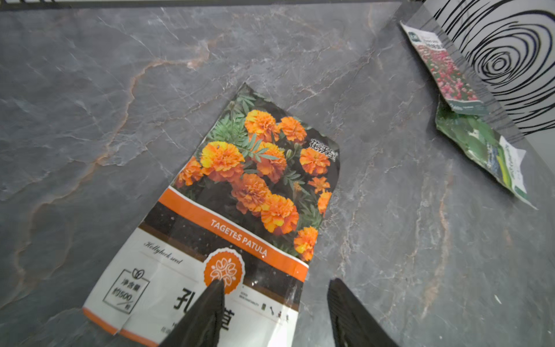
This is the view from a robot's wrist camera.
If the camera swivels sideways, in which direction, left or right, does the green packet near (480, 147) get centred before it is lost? right
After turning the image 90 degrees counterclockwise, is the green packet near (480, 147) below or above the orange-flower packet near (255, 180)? above
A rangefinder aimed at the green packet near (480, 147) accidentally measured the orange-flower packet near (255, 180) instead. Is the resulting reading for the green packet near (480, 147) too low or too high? too low
